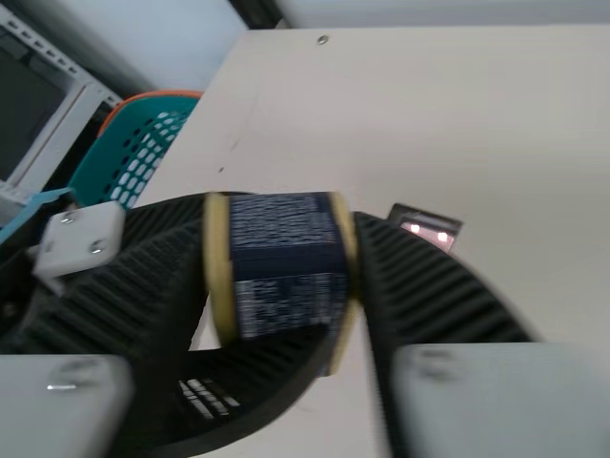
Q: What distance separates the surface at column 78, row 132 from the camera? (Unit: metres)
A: I'd estimate 1.115 metres.
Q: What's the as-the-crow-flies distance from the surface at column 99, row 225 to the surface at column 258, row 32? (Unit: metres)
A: About 0.490 metres apart.
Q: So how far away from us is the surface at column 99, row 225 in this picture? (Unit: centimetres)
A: Depth: 16.2 centimetres.
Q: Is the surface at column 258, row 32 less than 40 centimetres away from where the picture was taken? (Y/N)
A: N
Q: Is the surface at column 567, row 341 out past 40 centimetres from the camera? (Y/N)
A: N
